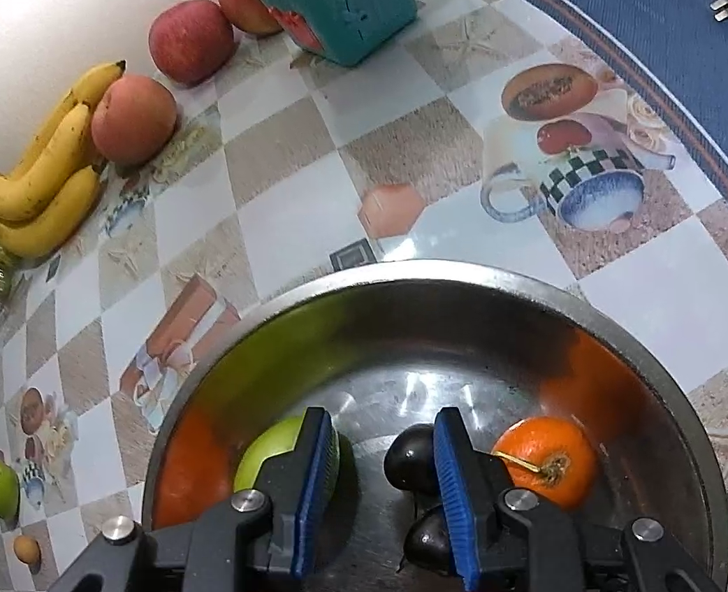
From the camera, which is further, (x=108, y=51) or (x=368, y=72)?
(x=108, y=51)

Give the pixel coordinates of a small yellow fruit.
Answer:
(28, 548)

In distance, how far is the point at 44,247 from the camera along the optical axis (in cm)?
32.3

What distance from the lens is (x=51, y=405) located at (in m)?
0.271

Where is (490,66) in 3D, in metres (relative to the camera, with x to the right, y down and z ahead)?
(0.070, -0.129, 0.208)

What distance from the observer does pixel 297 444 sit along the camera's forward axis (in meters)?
0.103

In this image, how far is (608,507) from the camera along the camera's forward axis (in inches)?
4.92

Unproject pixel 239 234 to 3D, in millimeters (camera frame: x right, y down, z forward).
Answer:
(-71, -35, 234)

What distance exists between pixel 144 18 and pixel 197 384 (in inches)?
14.35

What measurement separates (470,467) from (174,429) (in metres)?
0.140

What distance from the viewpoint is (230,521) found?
2.82 inches

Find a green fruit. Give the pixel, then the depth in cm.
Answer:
(274,439), 15.4 cm

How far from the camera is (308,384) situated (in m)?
0.184

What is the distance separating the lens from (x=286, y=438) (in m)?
0.152

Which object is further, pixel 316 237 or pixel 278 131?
pixel 278 131

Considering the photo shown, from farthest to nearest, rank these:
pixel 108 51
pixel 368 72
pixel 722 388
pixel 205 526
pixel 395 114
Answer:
pixel 108 51 > pixel 368 72 > pixel 395 114 > pixel 722 388 > pixel 205 526

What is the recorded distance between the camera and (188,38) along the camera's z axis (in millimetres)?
279

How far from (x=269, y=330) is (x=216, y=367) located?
0.030 meters

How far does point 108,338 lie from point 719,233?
357 millimetres
